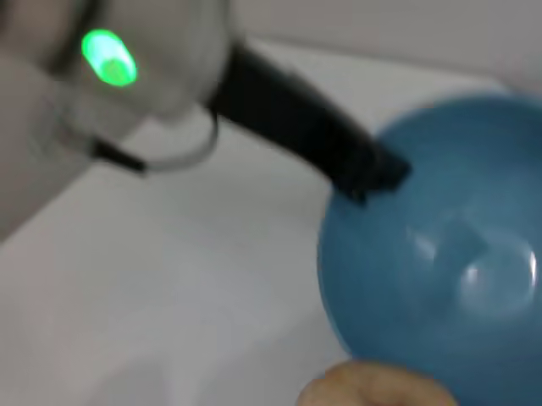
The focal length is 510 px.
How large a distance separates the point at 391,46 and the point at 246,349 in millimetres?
359

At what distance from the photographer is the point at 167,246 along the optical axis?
45.6cm

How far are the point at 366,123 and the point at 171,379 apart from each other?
0.289 m

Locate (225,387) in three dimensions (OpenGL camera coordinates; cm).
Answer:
(-3.5, -12.6, -35.4)

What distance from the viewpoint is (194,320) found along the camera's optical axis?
0.398 m

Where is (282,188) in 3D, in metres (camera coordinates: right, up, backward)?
(0.005, 0.015, -0.465)

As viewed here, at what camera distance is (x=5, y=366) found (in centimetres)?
43.7

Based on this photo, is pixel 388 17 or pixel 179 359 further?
pixel 388 17

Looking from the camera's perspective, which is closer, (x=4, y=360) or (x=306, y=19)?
(x=4, y=360)

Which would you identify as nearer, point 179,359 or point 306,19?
point 179,359

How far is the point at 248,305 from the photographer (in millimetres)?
389

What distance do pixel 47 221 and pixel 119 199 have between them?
8.6 cm

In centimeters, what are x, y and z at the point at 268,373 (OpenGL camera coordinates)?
(-0.6, -11.5, -35.1)

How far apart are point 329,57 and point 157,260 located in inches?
11.91

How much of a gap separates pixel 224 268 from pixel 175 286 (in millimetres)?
44

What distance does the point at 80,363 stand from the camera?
1.348ft

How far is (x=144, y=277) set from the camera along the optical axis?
0.443 m

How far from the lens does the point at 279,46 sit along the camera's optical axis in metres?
0.632

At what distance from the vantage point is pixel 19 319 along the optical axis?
465 millimetres

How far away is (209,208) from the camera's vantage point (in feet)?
1.539

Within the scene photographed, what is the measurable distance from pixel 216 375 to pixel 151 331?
74 mm
